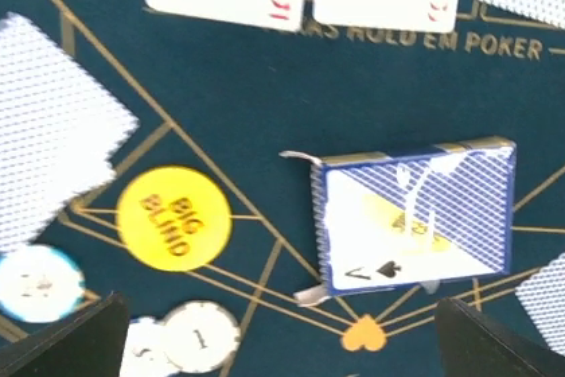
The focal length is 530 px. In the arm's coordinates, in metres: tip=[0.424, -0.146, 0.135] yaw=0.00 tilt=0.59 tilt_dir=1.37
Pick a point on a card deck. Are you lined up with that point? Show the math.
Card deck: pixel (416, 218)
Spot straight below the gripper: (258, 214)
Offset right in the picture ≈ 0.072 m
Offset up in the picture ≈ 0.000 m
Picture right, in the arm's axes = (cos(yaw), sin(yaw)) = (cos(0.00), sin(0.00)) = (1.000, 0.000)
Picture up, in the arm's axes = (-sin(yaw), cos(yaw)) = (0.000, 1.000)
Move = offset right × picture right + offset up × picture up = 0.072 × (1.000, 0.000) + 0.000 × (0.000, 1.000) = (0.072, 0.000) m
New position = tip + move = (0.424, -0.146) + (0.072, 0.000) = (0.496, -0.146) m
Distance to move = √(0.072² + 0.000²) = 0.072 m
Lined up (within 0.02 m)? 0.072 ≥ 0.02, so no
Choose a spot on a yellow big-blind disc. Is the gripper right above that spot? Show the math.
Yellow big-blind disc: pixel (172, 218)
Spot straight below the gripper: (258, 214)
Offset right in the picture ≈ -0.041 m
Offset up in the picture ≈ 0.000 m
Picture right, in the arm's axes = (cos(yaw), sin(yaw)) = (cos(0.00), sin(0.00)) = (1.000, 0.000)
Picture up, in the arm's axes = (-sin(yaw), cos(yaw)) = (0.000, 1.000)
Move = offset right × picture right + offset up × picture up = -0.041 × (1.000, 0.000) + 0.000 × (0.000, 1.000) = (-0.041, 0.000) m
New position = tip + move = (0.424, -0.146) + (-0.041, 0.000) = (0.383, -0.146) m
Distance to move = √((-0.041)² + 0.000²) = 0.041 m
Lined up (within 0.02 m)? 0.041 ≥ 0.02, so no
